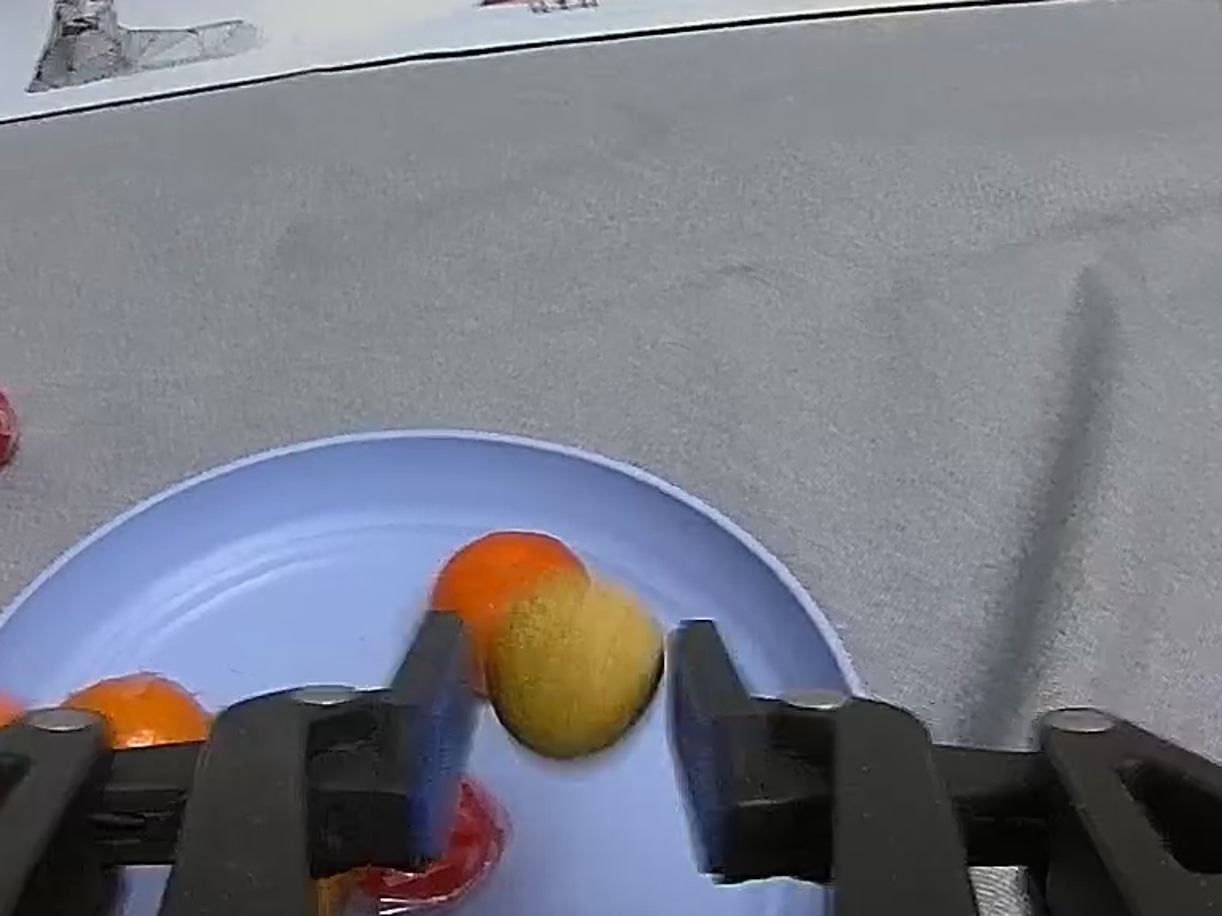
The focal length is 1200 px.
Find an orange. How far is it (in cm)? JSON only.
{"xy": [147, 709], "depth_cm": 20.3}
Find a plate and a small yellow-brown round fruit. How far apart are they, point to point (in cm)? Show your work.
Plate: pixel (287, 566), depth ≈ 29.0 cm
Small yellow-brown round fruit: pixel (580, 652), depth ≈ 13.8 cm
Offset across the image ≈ 7.4 cm
Depth offset = 29.0 - 13.8 = 15.2 cm
Total distance = √(offset across the image² + depth offset²) = √(7.4² + 15.2²) = 16.9 cm
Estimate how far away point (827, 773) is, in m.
0.10
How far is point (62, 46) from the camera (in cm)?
58.3
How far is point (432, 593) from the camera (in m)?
0.29
